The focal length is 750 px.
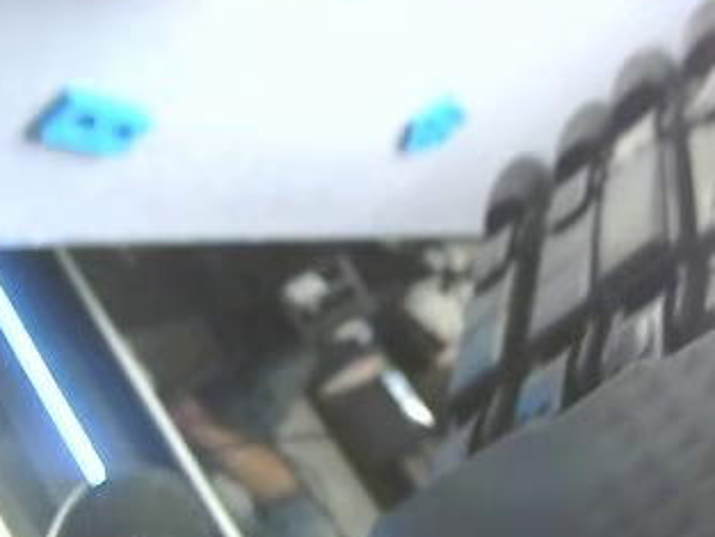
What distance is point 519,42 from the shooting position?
19.80 inches

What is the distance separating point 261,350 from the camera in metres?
1.527

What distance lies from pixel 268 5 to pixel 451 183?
11.90 inches

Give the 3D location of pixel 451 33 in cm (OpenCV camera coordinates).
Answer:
(5.6, -14.1, 45.3)

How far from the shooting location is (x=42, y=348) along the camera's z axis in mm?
635

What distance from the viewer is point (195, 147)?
1.373ft

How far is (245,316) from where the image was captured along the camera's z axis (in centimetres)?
158.5

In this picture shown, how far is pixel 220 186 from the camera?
46.0cm

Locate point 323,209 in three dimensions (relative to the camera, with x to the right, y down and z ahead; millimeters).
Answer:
(-23, -42, 554)

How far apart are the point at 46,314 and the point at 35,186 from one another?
304 millimetres

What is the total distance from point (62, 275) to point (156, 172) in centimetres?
31.9

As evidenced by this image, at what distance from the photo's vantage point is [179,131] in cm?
40.1

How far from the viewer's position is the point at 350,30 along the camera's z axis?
0.404 m

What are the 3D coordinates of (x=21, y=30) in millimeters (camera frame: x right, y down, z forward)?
(-117, -85, 306)

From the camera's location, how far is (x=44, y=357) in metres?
0.629
